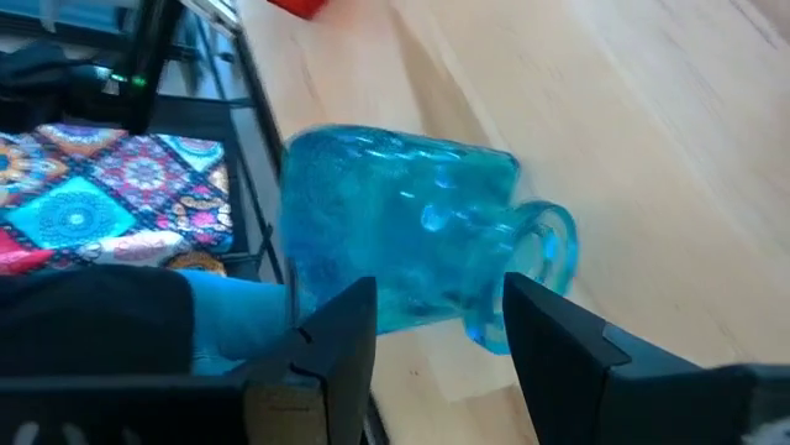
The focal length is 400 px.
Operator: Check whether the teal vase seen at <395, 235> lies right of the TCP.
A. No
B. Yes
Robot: A
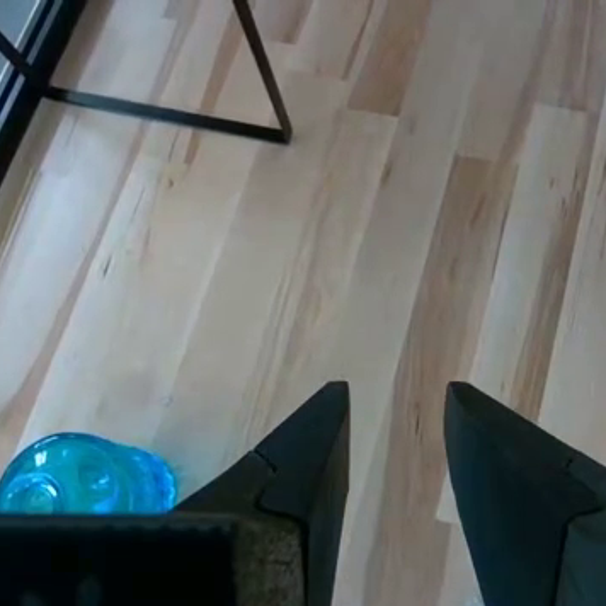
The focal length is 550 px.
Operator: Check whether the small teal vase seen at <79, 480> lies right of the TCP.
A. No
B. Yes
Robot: A
